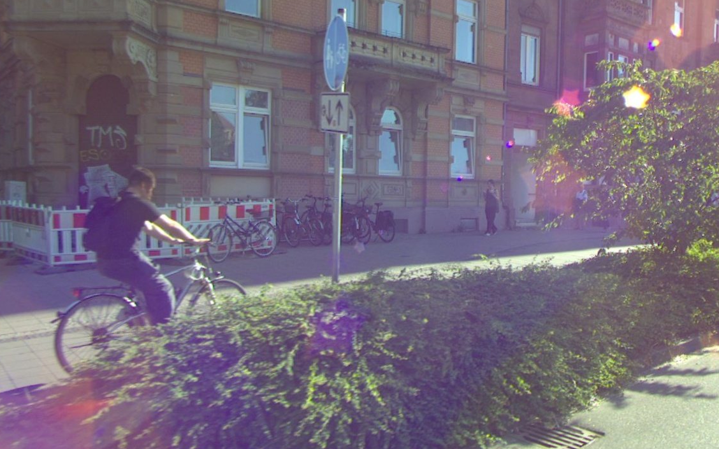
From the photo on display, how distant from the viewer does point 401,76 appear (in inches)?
714

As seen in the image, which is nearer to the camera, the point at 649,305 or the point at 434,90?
the point at 649,305

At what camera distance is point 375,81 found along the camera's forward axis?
58.6 feet

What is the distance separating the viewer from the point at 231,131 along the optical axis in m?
16.1

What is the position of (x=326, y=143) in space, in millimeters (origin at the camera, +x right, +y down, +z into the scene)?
(-873, -2143, 17405)

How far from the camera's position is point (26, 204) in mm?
11936

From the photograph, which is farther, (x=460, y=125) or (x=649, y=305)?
(x=460, y=125)

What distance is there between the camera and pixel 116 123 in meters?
15.1

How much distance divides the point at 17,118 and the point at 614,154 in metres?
15.5

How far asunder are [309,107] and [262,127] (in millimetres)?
1332

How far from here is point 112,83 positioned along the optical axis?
49.4 ft

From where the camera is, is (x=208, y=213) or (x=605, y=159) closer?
(x=605, y=159)

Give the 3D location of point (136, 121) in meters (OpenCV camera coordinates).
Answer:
(-5.16, -2.31, 15.01)

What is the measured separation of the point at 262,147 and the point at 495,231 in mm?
7434

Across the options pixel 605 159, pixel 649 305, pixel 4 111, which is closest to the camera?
pixel 649 305

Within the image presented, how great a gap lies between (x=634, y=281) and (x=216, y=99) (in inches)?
453

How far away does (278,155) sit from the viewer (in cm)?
1649

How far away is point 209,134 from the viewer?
15350 millimetres

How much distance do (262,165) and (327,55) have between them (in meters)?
11.2

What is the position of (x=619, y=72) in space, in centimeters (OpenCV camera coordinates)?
(340, -190, 801)

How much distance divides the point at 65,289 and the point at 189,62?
1074 cm

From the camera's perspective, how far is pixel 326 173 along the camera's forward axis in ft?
57.2

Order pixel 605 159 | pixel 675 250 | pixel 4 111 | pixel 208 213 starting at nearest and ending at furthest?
1. pixel 675 250
2. pixel 605 159
3. pixel 208 213
4. pixel 4 111
